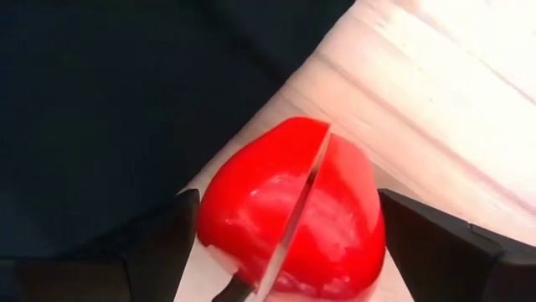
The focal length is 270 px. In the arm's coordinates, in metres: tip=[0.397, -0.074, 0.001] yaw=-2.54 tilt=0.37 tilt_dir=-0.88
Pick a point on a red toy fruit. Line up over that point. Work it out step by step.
Red toy fruit: pixel (289, 211)
Going straight down, the gripper lands at: (292, 198)
Error right in the picture ≈ -0.003 m
Error up in the picture ≈ 0.002 m
Picture right, in the arm's axes = (cos(yaw), sin(yaw)) = (cos(-2.54), sin(-2.54)) = (-0.824, -0.566)
Picture up, in the arm's axes = (-sin(yaw), cos(yaw)) = (0.566, -0.824)
Move = error right × picture right + error up × picture up = -0.003 × (-0.824, -0.566) + 0.002 × (0.566, -0.824) = (0.004, 0.000) m
Goal = tip + move = (0.397, -0.074) + (0.004, 0.000) = (0.401, -0.074) m
Length of the move = √(0.004² + 0.000²) = 0.004 m
Lined up already (within 0.02 m)? 0.004 < 0.02, so yes
